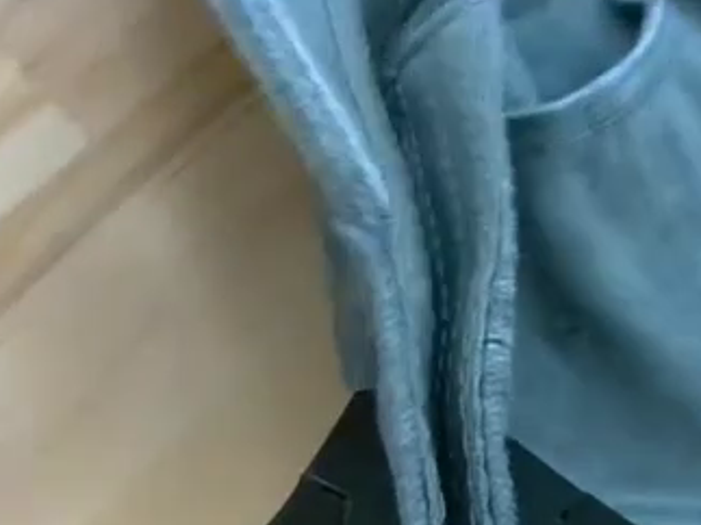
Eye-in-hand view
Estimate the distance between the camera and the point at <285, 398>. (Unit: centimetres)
13.0cm
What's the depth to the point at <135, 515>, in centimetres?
11.9cm
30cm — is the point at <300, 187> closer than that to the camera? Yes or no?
yes
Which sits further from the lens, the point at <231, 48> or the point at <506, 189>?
the point at <231, 48>
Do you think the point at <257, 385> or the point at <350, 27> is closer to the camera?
the point at <350, 27>
